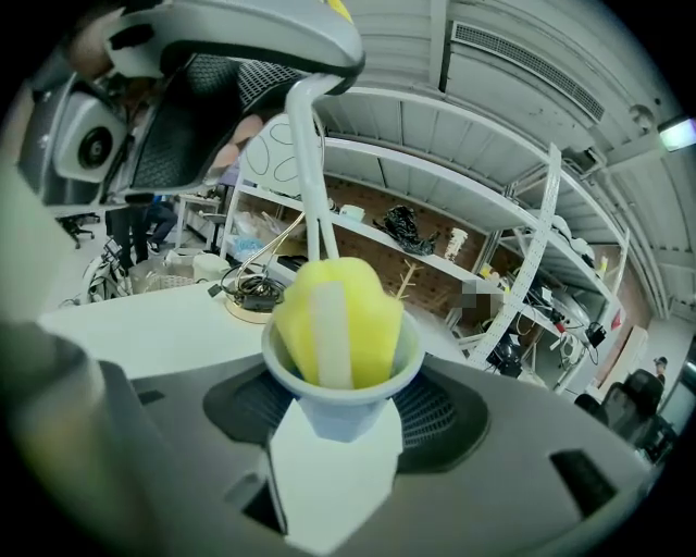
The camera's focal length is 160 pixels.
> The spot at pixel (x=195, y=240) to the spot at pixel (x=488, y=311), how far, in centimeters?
401.5
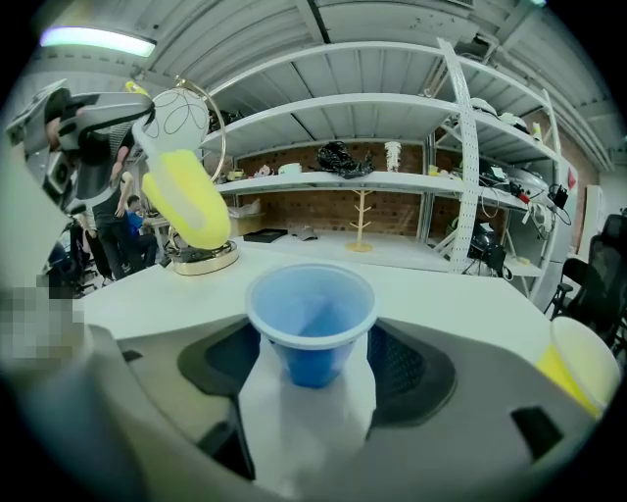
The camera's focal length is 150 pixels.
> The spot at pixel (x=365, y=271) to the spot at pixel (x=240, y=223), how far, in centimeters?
115.8
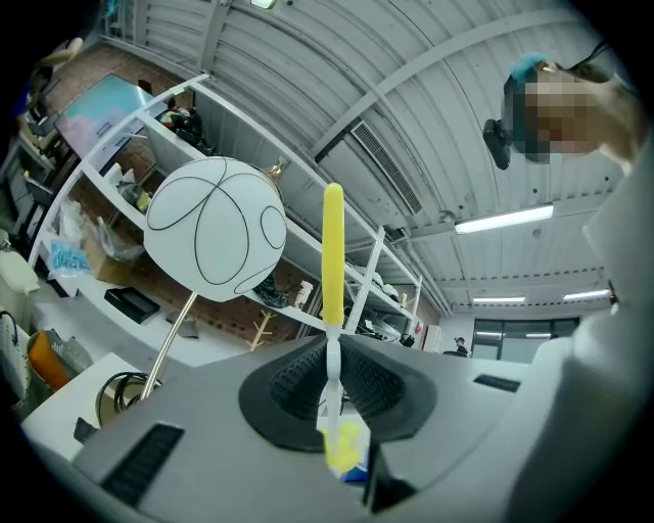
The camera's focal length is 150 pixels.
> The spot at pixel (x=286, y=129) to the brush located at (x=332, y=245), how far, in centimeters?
246.7
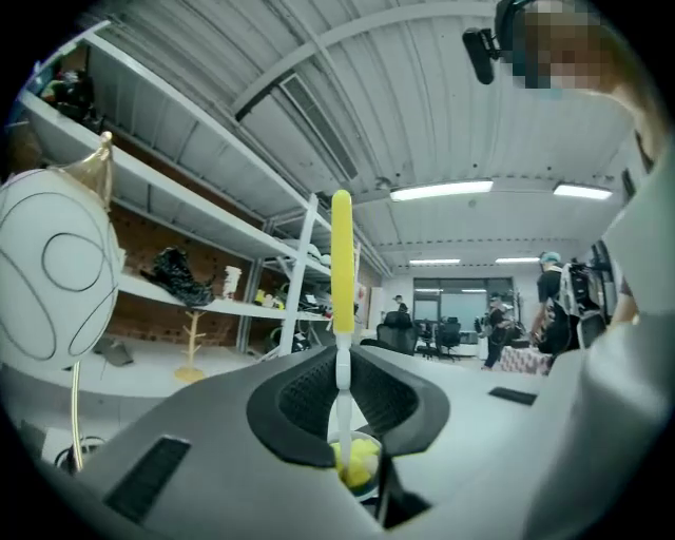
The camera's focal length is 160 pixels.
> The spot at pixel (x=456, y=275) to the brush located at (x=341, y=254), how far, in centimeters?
596.5
